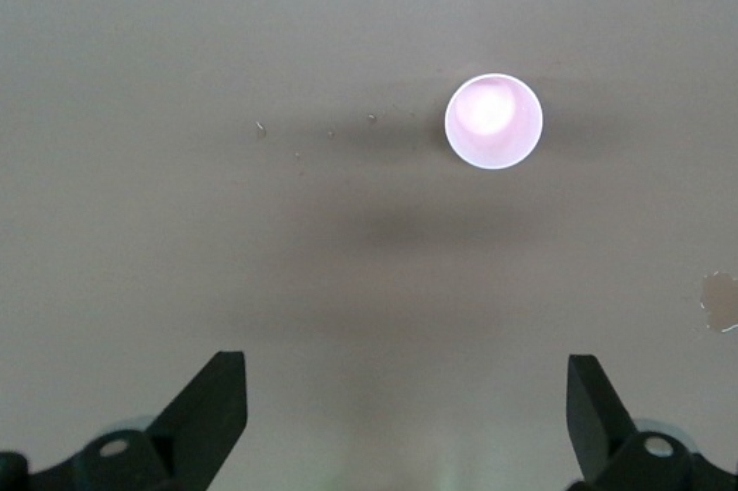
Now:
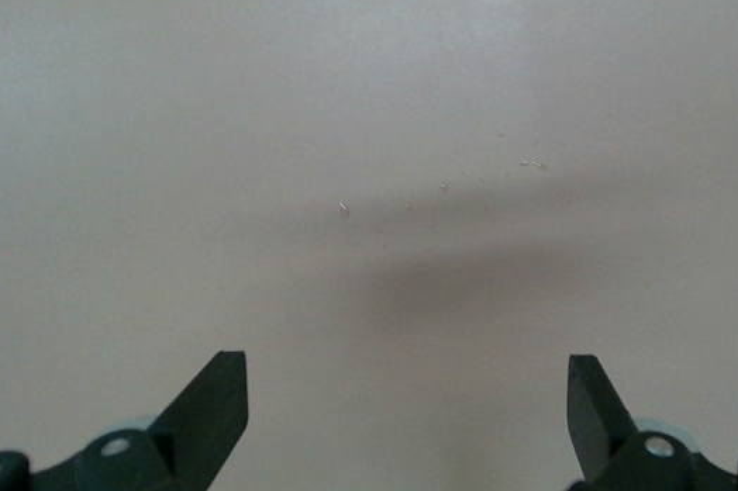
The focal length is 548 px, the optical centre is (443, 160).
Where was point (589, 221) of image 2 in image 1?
[521, 172]
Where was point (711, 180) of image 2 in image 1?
[652, 145]
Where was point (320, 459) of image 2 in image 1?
hidden
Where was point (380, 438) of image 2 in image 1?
[282, 367]
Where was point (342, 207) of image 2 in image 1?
[259, 127]
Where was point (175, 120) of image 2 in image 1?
[73, 5]
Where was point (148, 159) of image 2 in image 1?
[39, 47]
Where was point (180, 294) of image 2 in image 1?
[73, 201]
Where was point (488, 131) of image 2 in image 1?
[425, 63]
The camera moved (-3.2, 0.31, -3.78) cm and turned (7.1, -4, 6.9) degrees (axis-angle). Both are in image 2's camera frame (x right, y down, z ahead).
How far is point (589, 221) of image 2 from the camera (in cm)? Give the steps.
Same point in image 1: (521, 172)
Lens distortion: small
Corrected for the turn = (521, 172) rotated by (-7.1, 4, -6.9) degrees = (566, 229)
Disparity in x = 566 − 589 = -23 px
Pixels from centre = 566 − 443 = 123 px
Depth = (focal length × move right − pixels from centre × move ahead) / disparity = (548 × (-3.2) − 123 × (-3.78)) / (-23) = (-1753.6 − (-464.94)) / (-23) = -1288.66 / (-23) = 56.0 cm
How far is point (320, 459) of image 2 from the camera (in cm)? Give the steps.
Same point in image 1: hidden, so can't triangulate
Estimated depth ≈ 59.4 cm
